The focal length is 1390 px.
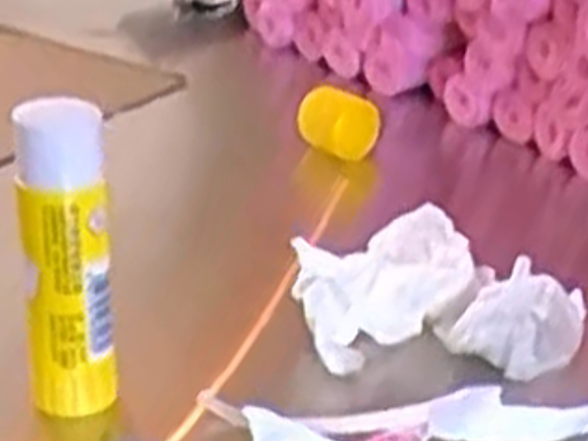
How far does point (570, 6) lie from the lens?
0.650 m

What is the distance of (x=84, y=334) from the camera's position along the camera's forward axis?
0.469 meters

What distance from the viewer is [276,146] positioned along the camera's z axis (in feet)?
2.959

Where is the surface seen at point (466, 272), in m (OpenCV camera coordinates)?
(0.068, 0.020, 0.543)

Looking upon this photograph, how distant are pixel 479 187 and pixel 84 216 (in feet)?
1.110

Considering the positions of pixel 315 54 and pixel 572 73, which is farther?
pixel 315 54

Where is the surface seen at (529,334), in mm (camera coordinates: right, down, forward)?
(89, 43, 521)

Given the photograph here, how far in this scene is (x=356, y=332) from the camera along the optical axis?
20.87 inches

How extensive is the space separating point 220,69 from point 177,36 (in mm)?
44

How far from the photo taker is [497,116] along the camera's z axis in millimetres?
741

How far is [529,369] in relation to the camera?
0.525 m

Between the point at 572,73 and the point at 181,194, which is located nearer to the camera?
the point at 572,73

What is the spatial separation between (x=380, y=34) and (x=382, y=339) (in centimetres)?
28.0

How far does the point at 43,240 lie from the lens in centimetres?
45.4

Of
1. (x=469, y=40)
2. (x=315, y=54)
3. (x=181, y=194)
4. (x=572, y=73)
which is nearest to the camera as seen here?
(x=572, y=73)

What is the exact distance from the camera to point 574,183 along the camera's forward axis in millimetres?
704

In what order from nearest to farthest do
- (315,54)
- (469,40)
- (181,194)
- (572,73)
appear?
(572,73), (469,40), (315,54), (181,194)

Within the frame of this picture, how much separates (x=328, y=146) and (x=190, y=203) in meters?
0.266

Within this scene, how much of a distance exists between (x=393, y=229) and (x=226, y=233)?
0.384 m

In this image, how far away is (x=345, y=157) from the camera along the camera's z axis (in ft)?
2.334

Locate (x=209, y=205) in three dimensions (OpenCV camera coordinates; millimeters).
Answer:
(-57, -10, 956)

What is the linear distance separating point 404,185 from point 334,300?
0.266 meters
